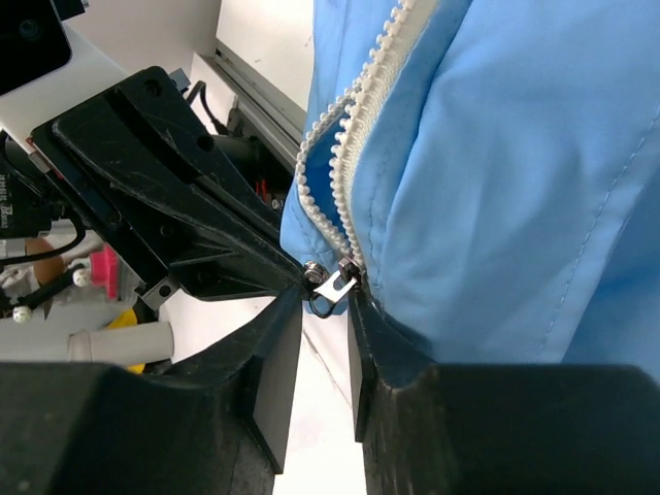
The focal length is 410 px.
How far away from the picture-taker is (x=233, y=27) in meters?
0.539

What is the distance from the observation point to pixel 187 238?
19.7 cm

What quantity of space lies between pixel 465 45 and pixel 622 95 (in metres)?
0.034

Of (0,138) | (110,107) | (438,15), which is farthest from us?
(0,138)

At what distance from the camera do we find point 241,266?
185 mm

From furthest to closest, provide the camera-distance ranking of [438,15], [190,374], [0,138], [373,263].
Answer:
[0,138] → [373,263] → [438,15] → [190,374]

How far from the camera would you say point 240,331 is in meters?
0.099

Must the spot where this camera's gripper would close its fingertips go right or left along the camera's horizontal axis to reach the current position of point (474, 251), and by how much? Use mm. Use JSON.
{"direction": "right", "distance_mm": 39}

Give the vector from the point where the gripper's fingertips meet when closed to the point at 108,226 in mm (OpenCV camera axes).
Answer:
(-102, -28, 38)

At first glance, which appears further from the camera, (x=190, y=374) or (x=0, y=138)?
(x=0, y=138)

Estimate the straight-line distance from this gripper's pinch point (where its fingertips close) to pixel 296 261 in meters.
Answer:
0.022

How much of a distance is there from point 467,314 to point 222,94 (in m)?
0.540

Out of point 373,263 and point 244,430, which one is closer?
point 244,430

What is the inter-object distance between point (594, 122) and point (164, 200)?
153 millimetres

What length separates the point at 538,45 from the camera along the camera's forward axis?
8.5cm

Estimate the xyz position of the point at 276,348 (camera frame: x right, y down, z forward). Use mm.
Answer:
(-16, 27, 106)

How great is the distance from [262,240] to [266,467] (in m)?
0.087

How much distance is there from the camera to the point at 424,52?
0.096 metres

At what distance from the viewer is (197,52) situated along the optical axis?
64.2 cm

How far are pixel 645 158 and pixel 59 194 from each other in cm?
26.7

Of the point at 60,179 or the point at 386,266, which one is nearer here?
the point at 386,266

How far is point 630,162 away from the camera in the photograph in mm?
83

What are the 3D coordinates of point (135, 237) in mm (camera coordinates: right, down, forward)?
(-99, -3, 196)

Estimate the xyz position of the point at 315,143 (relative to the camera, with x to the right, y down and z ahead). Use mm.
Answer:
(-8, -32, 130)

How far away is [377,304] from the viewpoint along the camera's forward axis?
121 millimetres

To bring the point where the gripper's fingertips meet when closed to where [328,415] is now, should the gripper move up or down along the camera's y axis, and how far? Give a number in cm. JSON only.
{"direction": "down", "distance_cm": 14.6}

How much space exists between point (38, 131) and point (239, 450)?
0.160m
